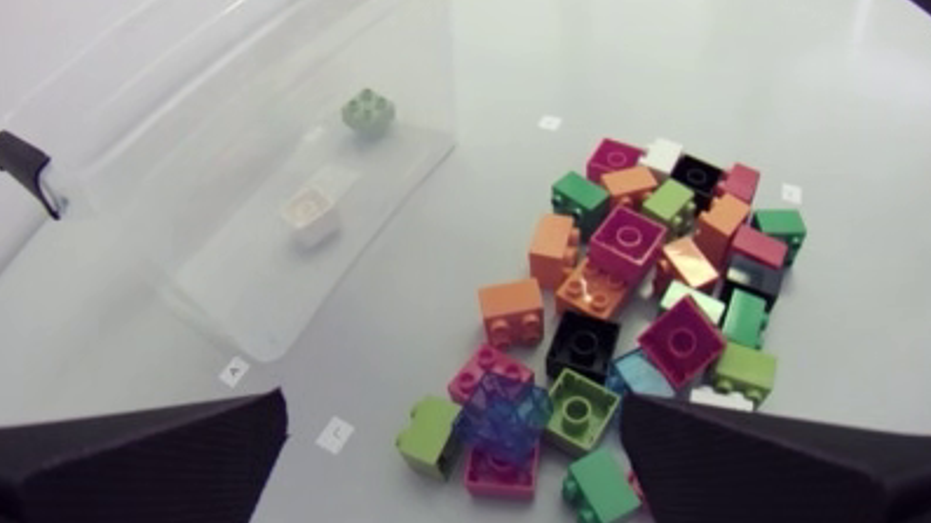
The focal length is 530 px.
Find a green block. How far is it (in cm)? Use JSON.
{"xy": [596, 486], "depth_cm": 20.5}
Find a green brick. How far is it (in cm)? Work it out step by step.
Location: (430, 449)
Endpoints: (416, 470), (451, 401)
Size in pixels = sqrt((451 - 416)^2 + (470 - 401)^2) = 77 px
Physical size: about 3.6 cm
Distance from the camera = focal length * physical size / size in pixels = 530 * 3.6 / 77 = 24.8 cm
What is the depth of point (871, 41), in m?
0.446
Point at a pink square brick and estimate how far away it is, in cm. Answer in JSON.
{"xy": [678, 341], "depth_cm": 23.1}
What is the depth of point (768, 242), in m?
0.265
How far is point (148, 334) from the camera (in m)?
0.339
